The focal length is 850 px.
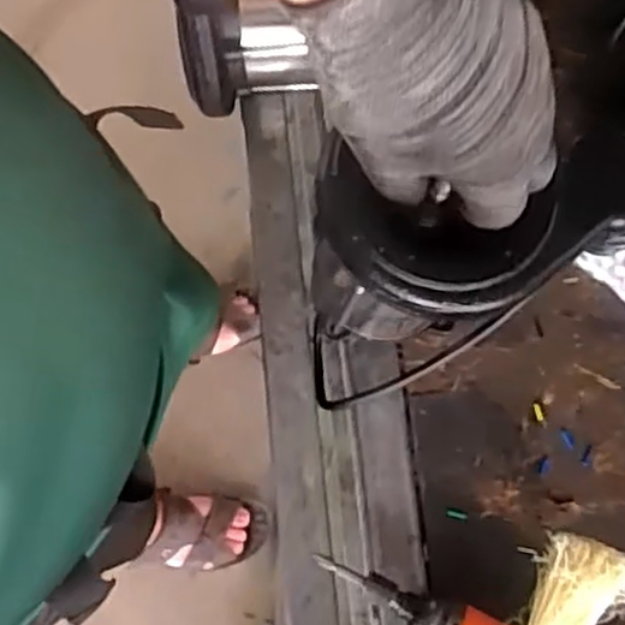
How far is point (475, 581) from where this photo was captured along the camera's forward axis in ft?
1.939

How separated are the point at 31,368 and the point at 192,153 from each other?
49.72 inches

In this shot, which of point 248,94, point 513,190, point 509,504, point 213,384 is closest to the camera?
point 513,190

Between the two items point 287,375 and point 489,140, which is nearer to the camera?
point 489,140

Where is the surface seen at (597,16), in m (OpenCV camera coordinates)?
(0.231, -0.240, 0.675)

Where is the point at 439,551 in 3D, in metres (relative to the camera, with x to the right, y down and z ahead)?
(0.090, 0.169, 0.599)

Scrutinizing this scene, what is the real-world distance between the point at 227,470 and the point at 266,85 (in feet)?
2.685

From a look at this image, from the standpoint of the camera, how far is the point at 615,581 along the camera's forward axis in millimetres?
309

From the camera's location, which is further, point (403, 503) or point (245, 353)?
point (245, 353)

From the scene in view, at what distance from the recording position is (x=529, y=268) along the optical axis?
40.3 cm

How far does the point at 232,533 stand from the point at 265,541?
53 mm

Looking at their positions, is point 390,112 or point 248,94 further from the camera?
point 248,94

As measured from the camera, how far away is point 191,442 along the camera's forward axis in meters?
1.375

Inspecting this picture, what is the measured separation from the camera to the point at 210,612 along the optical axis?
1.361 meters

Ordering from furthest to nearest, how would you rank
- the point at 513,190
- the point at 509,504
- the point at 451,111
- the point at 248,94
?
1. the point at 248,94
2. the point at 509,504
3. the point at 513,190
4. the point at 451,111

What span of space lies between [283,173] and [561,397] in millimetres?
273

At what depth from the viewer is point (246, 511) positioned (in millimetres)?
1359

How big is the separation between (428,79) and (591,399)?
36.7 cm

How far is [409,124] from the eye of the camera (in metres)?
0.342

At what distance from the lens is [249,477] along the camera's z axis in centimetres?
135.2

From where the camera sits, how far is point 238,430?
1364 millimetres

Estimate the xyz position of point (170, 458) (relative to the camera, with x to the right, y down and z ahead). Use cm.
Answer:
(-22.5, 23.3, 137.9)

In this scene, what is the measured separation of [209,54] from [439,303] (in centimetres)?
27.8
